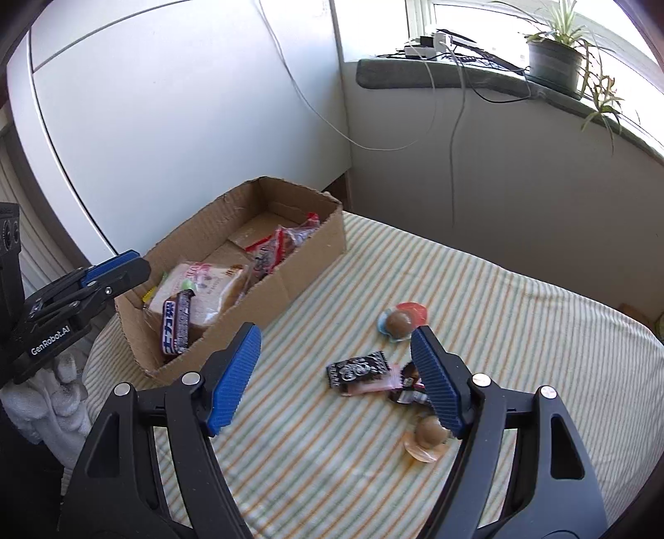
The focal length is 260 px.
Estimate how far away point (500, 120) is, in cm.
37.6
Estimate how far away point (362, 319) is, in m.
0.240
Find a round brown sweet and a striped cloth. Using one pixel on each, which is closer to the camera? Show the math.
Round brown sweet: at (397, 322), depth ≈ 21.7 cm
Striped cloth: at (312, 461), depth ≈ 15.4 cm
Compare the depths: 15.4 < 21.7
Answer: striped cloth
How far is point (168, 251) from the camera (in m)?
0.284
